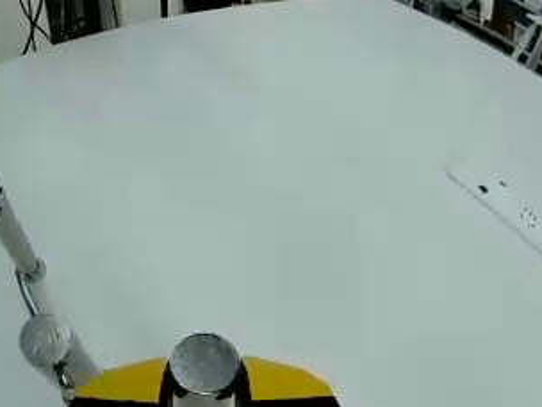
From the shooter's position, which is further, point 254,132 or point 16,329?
point 254,132

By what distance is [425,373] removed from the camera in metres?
0.18

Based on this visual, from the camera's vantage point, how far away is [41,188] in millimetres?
230

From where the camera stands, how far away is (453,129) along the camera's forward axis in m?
0.38

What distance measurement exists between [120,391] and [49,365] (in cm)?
3.2

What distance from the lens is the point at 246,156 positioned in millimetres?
286

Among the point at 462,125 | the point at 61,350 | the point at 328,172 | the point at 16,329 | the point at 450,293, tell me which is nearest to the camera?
the point at 61,350

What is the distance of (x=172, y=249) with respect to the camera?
21.4 centimetres

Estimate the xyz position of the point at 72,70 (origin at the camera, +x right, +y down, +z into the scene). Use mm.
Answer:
(-217, -152, 362)

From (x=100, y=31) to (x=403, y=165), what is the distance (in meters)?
0.66

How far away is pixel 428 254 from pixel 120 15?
2004 millimetres

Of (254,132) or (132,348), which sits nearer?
(132,348)

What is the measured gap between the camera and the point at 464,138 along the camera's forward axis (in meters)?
0.37

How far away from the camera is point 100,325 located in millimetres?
171

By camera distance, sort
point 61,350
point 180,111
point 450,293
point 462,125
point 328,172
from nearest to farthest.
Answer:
point 61,350 → point 450,293 → point 328,172 → point 180,111 → point 462,125

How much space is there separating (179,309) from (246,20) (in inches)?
18.94

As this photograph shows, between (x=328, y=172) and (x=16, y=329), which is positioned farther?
(x=328, y=172)

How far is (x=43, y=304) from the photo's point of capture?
0.17 meters

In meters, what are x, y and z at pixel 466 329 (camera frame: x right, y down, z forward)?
(0.125, 0.076, 0.203)

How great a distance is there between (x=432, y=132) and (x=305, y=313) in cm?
25.4

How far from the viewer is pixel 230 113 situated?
0.33m

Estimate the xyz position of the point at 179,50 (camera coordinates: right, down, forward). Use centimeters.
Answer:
(-10.4, -18.5, 41.9)

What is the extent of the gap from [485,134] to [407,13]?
52.5 centimetres
